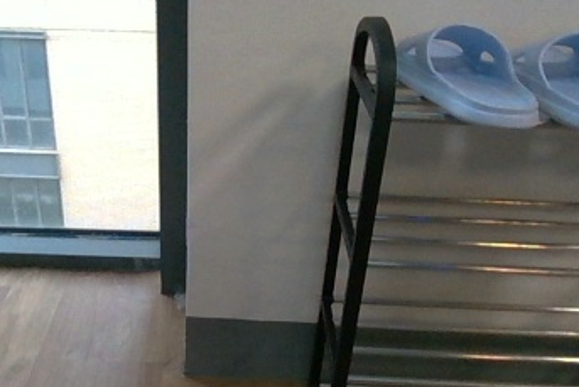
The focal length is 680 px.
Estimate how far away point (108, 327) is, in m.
1.14
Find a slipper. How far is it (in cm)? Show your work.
Position in the image: (456, 65)
Endpoints: (415, 37), (540, 119)
Apparent span = sqrt((540 - 415)**2 + (119 - 37)**2) = 149 px
Real span ~ 13.9 cm
Depth = focal length * real span / apparent span = 680 * 13.9 / 149 = 63.4 cm
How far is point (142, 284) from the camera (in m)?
1.27
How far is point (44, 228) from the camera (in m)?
1.48
